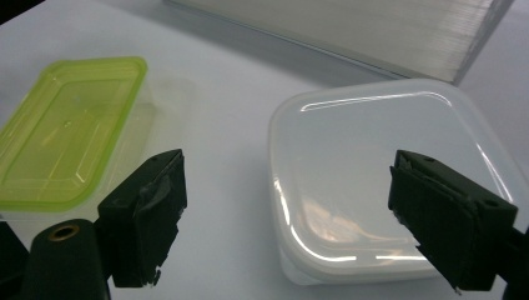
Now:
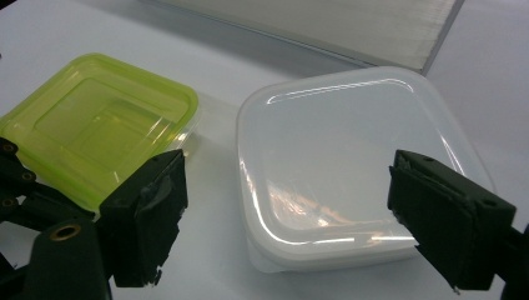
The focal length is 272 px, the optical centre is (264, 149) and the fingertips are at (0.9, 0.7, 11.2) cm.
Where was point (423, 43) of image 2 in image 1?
[453, 55]
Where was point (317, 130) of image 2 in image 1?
[351, 141]
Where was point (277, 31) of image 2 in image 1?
[303, 38]
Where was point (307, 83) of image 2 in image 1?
[341, 92]
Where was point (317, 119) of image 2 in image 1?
[351, 129]
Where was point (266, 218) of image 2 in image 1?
[300, 228]
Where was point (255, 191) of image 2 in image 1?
[288, 200]
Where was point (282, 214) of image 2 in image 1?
[317, 225]
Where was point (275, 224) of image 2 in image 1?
[310, 235]
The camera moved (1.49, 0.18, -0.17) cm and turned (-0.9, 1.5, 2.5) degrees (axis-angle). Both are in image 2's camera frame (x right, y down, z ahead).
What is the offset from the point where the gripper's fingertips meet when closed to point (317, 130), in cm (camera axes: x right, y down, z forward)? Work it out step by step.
Same point in image 1: (351, 141)
Lens distortion: small
Without the rotation = (351, 141) rotated by (0.9, -1.5, -2.5) degrees = (343, 133)
Parallax in x = 343 - 317 = 26 px
Pixels from centre = 343 - 264 = 79 px
Depth = (focal length * move right - pixels from centre * move ahead) / parallax = (272 * 1.49 - 79 * (-0.17)) / 26 = (405.28 - (-13.43)) / 26 = 418.71 / 26 = 16.1 cm
Right of the camera = (x - centre x) * depth / focal length = (317 - 264) * 16.1 / 272 = 3.1 cm
Down from the camera = (y - centre y) * depth / focal length = (130 - 149) * 16.1 / 272 = -1.1 cm
Offset = (right, down, depth) - fingertips = (3.1, -1.1, 16.1) - (0.9, 0.7, 11.2) = (2.2, -1.8, 4.9) cm
Between the fingers? no
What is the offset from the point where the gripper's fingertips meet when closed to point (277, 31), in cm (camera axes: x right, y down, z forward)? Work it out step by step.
Same point in image 1: (303, 38)
Lens distortion: small
Without the rotation = (303, 38) rotated by (0.9, -1.5, -2.5) degrees = (291, 32)
Parallax in x = 291 - 277 = 14 px
Pixels from centre = 291 - 264 = 27 px
Depth = (focal length * move right - pixels from centre * move ahead) / parallax = (272 * 1.49 - 27 * (-0.17)) / 14 = (405.28 - (-4.59)) / 14 = 409.87 / 14 = 29.3 cm
Right of the camera = (x - centre x) * depth / focal length = (277 - 264) * 29.3 / 272 = 1.4 cm
Down from the camera = (y - centre y) * depth / focal length = (31 - 149) * 29.3 / 272 = -12.7 cm
Offset = (right, down, depth) - fingertips = (1.4, -12.7, 29.3) - (0.9, 0.7, 11.2) = (0.5, -13.4, 18.1) cm
Between the fingers? no
